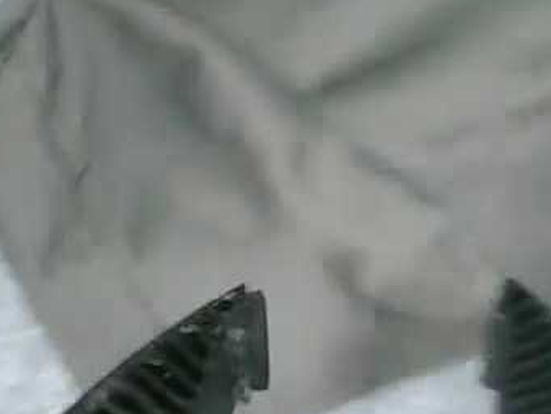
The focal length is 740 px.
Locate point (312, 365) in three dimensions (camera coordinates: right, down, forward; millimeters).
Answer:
(10, 42, 193)

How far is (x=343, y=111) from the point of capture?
0.169 meters

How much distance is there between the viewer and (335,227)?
179mm

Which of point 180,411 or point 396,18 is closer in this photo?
point 180,411

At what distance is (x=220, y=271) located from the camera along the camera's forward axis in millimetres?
183

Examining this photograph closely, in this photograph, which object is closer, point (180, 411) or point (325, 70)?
point (180, 411)

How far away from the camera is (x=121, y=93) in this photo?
0.553 feet

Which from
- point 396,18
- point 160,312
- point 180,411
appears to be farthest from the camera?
point 160,312

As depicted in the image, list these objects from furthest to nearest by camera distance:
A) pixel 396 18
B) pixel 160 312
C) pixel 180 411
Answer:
pixel 160 312
pixel 396 18
pixel 180 411

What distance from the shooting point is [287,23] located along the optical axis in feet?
0.536

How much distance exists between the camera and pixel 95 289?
0.607ft

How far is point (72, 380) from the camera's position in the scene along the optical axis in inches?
7.65

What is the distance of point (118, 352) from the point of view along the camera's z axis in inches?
7.54

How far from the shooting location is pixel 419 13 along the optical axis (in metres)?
0.161

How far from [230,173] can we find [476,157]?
0.191ft

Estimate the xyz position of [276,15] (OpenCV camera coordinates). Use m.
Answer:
(0.000, -0.042, 0.163)

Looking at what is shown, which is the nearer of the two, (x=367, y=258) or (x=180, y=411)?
(x=180, y=411)

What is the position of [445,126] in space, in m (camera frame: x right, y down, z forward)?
(0.039, -0.019, 0.170)

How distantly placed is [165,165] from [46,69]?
0.109ft

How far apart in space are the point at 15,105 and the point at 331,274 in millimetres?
83

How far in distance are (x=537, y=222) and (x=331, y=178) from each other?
0.171 ft

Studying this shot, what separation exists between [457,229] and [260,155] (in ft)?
0.169

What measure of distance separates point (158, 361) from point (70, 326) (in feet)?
0.276
